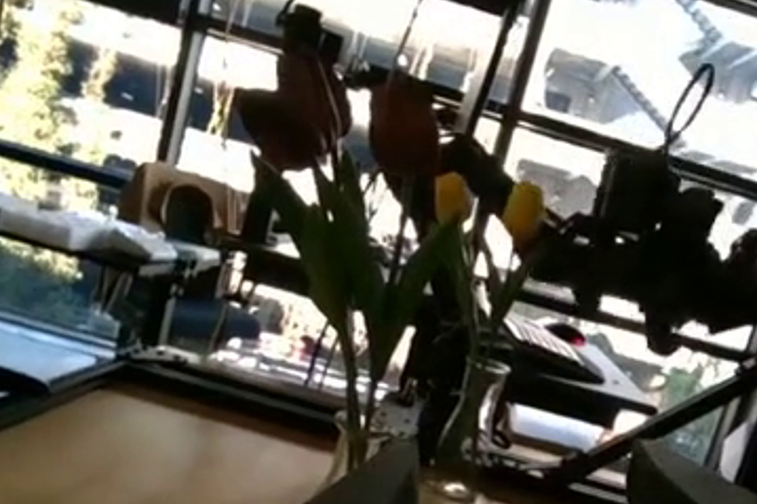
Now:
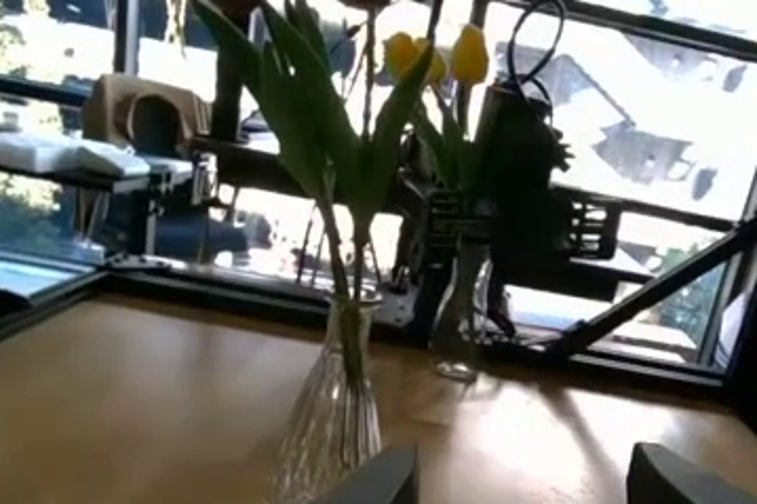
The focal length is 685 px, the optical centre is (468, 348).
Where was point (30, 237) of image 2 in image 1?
[49, 303]
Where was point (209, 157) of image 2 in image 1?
[237, 254]
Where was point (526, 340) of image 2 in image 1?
[525, 465]
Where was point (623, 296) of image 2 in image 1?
[624, 427]
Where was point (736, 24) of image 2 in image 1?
[747, 160]
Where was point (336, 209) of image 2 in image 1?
[356, 345]
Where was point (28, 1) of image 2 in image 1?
[86, 86]
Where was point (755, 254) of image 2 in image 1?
[755, 398]
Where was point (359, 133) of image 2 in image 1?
[386, 281]
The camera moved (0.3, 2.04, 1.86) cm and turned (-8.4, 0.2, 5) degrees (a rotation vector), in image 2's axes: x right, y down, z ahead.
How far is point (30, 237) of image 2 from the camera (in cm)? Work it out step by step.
In image 1: (49, 303)
Lens distortion: small
With the camera's turn undone = (49, 303) rotated by (8.4, -0.2, -5) degrees = (32, 238)
Disparity in x = 32 - 30 = 2 px, too small to triangulate
Depth by eye ≈ 324.4 cm
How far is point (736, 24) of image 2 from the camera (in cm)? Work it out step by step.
In image 1: (747, 160)
Lens distortion: small
With the camera's turn undone = (747, 160) rotated by (8.4, -0.2, -5) degrees = (737, 22)
Disparity in y = 22 - 24 = -2 px, too small to triangulate
Depth by eye ≈ 333.9 cm
